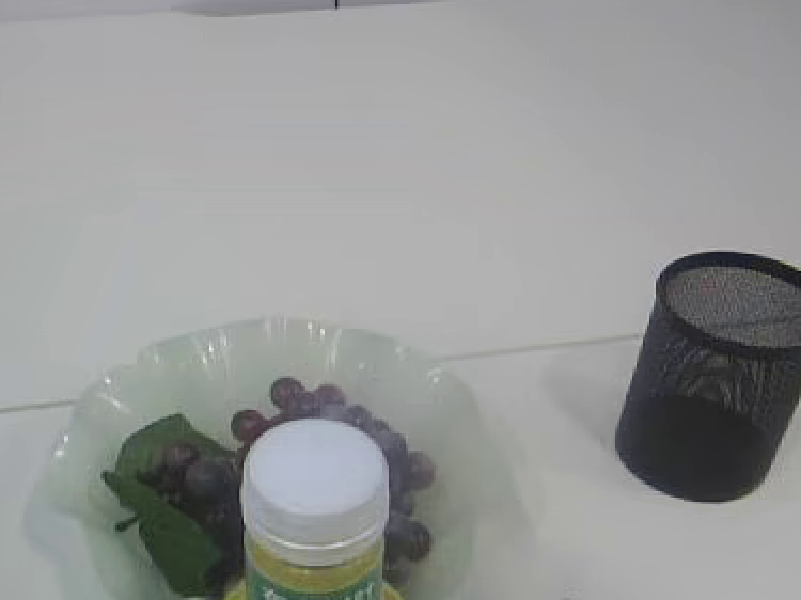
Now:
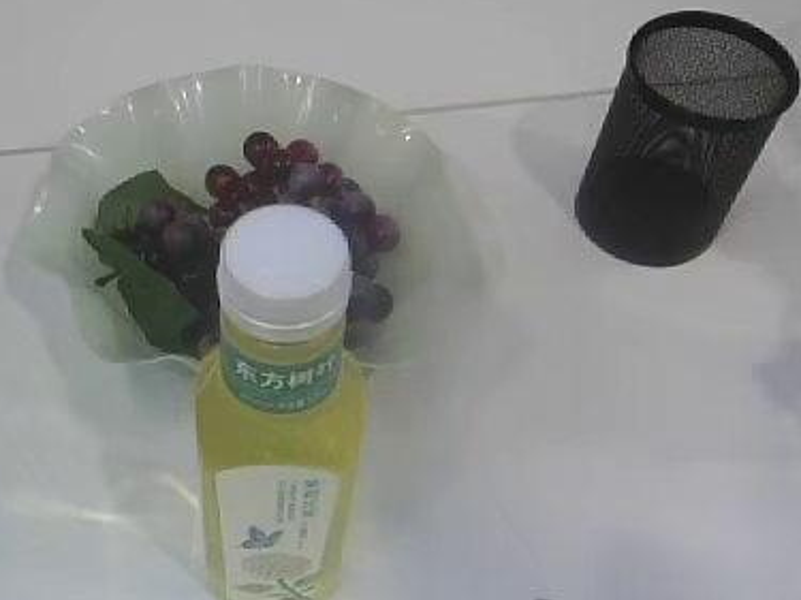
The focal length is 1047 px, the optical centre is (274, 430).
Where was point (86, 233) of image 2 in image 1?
[107, 477]
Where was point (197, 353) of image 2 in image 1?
[221, 594]
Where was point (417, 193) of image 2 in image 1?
[451, 430]
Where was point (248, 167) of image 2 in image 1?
[275, 410]
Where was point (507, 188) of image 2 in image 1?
[542, 428]
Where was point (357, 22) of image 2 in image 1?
[381, 279]
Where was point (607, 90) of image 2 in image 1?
[635, 335]
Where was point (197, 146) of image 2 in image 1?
[223, 393]
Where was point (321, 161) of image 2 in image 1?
[349, 403]
